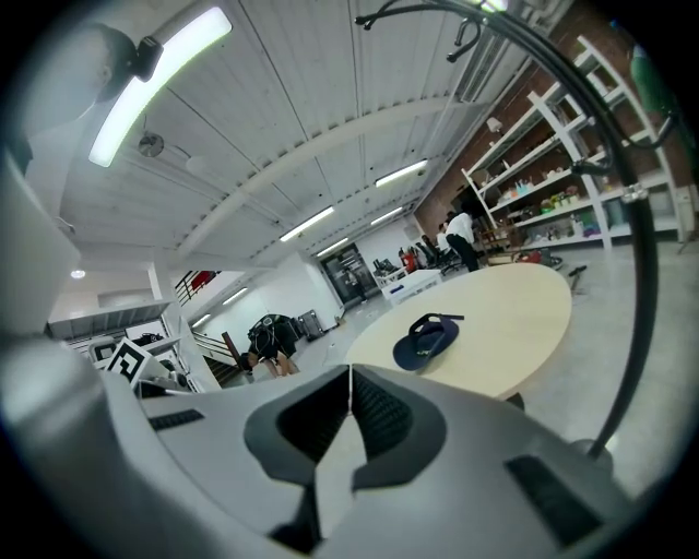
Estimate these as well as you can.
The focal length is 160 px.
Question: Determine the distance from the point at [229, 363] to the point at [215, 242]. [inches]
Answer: 157.0 in or so.

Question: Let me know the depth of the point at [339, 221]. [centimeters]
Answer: The camera is 460.5 cm from the point at [339, 221].

